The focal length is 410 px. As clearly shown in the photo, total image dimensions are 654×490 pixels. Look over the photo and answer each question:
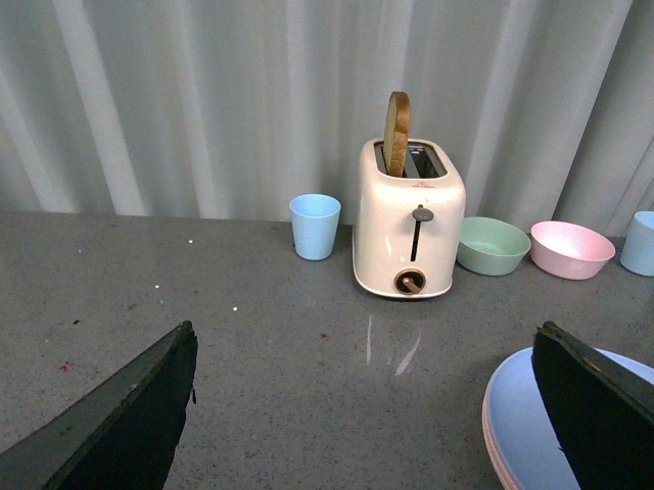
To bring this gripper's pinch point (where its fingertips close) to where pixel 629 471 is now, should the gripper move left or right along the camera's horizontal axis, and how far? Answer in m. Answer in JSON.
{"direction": "right", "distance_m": 0.046}

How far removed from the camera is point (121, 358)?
45.7 centimetres

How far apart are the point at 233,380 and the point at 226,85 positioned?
0.449 m

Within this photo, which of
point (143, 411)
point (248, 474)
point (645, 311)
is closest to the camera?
point (143, 411)

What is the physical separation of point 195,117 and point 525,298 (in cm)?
56.6

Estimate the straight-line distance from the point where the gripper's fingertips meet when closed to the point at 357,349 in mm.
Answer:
396

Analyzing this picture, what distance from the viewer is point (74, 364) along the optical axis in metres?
0.447

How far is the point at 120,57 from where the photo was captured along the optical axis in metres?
0.610

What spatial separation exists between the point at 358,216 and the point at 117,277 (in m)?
0.358

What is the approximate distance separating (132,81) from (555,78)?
64.9 cm

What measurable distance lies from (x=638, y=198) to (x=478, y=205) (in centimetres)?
26.0

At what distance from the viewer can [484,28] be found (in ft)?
1.912

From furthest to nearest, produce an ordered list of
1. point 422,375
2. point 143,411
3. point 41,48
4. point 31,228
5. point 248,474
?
point 31,228, point 41,48, point 422,375, point 248,474, point 143,411

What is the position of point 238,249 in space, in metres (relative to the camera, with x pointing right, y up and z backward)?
(-0.144, 0.002, -0.667)

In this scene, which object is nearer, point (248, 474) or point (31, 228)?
point (248, 474)

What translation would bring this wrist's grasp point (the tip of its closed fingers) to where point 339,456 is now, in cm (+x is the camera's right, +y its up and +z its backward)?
(0.3, -16.6, -26.7)

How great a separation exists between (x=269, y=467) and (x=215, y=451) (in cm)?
5.2

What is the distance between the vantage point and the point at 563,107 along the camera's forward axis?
24.16 inches

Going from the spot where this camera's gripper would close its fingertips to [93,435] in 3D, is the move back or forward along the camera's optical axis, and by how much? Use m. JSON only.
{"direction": "back", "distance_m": 0.039}

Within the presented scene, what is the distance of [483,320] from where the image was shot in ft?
1.772

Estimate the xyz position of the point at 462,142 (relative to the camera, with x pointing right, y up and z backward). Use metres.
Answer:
(0.226, 0.181, -0.678)

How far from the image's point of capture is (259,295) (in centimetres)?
56.6

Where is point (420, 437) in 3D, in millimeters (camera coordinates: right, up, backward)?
(90, -179, -388)

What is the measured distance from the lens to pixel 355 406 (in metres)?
0.415

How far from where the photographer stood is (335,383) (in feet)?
1.444

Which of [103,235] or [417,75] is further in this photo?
[103,235]

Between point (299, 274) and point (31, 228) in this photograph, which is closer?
point (299, 274)
